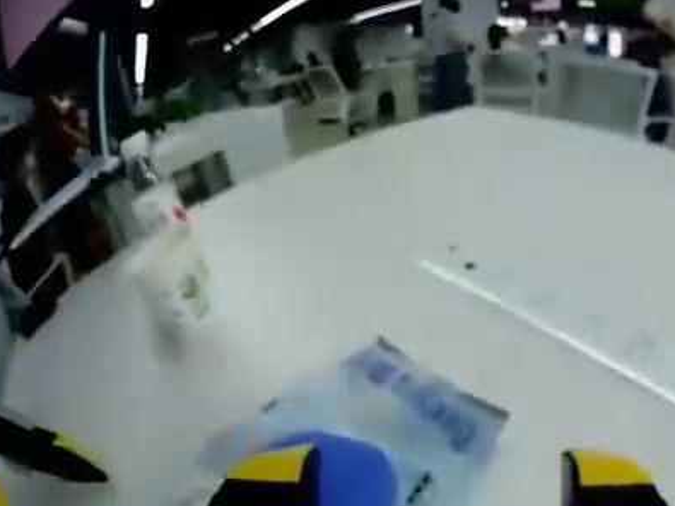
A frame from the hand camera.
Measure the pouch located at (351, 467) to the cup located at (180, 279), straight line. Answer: 20.6 cm
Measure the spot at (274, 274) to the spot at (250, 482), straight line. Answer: 28.9 cm
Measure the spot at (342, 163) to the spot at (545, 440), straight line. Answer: 55.3 cm
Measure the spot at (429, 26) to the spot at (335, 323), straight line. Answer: 354.8 cm
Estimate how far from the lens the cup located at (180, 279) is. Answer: 28.6 cm
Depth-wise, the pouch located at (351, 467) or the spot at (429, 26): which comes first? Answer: the pouch located at (351, 467)
